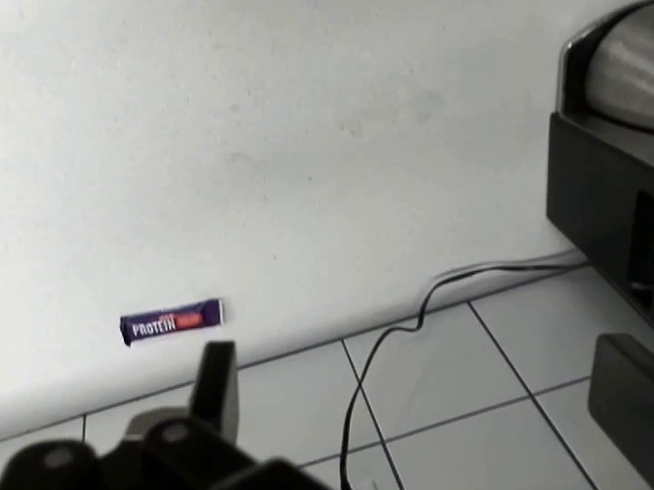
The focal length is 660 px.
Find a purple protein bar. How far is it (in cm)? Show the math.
Position in the image: (171, 320)
Opposite edges: (121, 331), (223, 311)
Span in the image = sqrt((223 - 121)**2 + (331 - 311)**2) = 104 px
Real span ~ 14.4 cm
Distance from the camera = focal length * real span / span in the image = 660 * 14.4 / 104 = 91.4 cm
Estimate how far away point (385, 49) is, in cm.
75.7
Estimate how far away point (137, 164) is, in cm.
78.1
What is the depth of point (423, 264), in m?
0.961
